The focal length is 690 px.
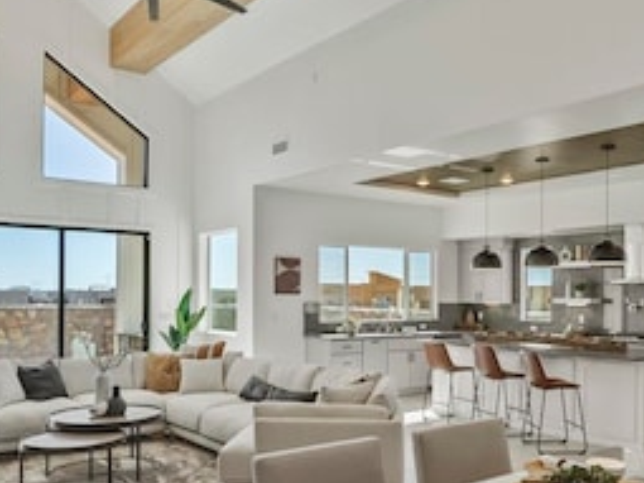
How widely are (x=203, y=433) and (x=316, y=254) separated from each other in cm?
365

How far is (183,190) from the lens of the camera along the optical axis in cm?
953

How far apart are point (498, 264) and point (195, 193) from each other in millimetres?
4179

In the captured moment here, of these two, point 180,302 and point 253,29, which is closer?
point 253,29

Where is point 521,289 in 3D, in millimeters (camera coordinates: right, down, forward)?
(3013, 752, 10252)

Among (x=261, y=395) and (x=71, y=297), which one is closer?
(x=261, y=395)

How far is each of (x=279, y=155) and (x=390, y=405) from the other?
3.98 metres

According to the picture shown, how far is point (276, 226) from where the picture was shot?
8740 mm

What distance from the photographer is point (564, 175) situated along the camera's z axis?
8067mm

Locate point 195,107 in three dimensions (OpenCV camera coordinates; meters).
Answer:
(-1.72, -1.80, 9.79)

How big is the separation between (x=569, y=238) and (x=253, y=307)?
4629mm

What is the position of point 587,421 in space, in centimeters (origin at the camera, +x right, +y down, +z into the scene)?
(256, 174, 644)

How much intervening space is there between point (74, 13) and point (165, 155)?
1.96m

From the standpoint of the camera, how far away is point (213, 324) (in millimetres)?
9312

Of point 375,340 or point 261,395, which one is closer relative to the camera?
point 261,395

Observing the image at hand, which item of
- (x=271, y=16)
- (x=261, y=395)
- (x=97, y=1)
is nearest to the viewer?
(x=261, y=395)

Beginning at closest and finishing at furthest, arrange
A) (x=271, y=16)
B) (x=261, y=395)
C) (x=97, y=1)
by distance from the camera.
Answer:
(x=261, y=395) → (x=271, y=16) → (x=97, y=1)

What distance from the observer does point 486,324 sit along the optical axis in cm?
1068

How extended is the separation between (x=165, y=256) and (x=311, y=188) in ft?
7.23

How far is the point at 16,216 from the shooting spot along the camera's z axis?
809 centimetres

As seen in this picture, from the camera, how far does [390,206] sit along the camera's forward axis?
10.1 m

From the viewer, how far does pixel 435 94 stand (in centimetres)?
607

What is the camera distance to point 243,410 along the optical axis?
5.75 meters
